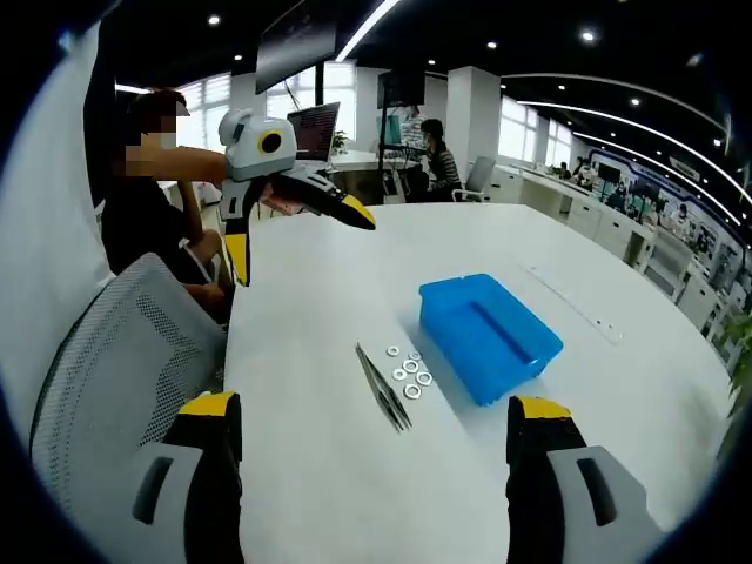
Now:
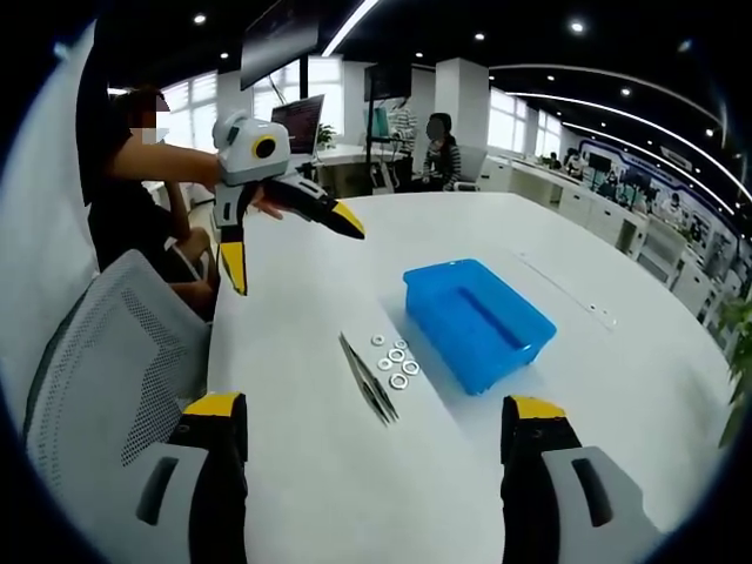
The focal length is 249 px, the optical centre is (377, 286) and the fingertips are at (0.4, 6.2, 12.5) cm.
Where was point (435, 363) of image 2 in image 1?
[447, 375]
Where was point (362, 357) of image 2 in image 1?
[378, 368]
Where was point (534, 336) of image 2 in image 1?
[541, 351]
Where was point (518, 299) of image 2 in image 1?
[529, 314]
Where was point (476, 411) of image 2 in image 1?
[485, 421]
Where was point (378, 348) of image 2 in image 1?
[393, 359]
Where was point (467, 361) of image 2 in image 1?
[477, 373]
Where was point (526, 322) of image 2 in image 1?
[535, 337]
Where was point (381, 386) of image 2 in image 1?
[396, 396]
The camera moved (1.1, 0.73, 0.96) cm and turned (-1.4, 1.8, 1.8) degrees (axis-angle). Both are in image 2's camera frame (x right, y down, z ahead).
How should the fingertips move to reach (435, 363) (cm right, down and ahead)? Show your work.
In image 1: (447, 375)
Lens distortion: small
With the camera's turn undone = (447, 375) rotated by (1.4, -1.8, -1.8) degrees = (441, 365)
Disparity in x = 441 - 435 = 6 px, too small to triangulate
Depth ≈ 26.1 cm
Right of the camera ≈ 6.4 cm
Down from the camera ≈ 8.6 cm
From the fingertips = (right, down, depth) - fingertips = (6.4, 8.6, 26.1) - (0.4, 6.2, 12.5) = (6.0, 2.4, 13.6) cm
Between the fingers? no
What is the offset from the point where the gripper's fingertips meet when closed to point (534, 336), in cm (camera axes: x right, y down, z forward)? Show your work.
In image 1: (541, 351)
Lens distortion: too large to triangulate
Depth ≈ 25.4 cm
Right of the camera ≈ 18.9 cm
Down from the camera ≈ 6.1 cm
From the fingertips = (right, down, depth) - fingertips = (18.9, 6.1, 25.4) - (0.4, 6.2, 12.5) = (18.5, -0.1, 12.9) cm
Between the fingers? no
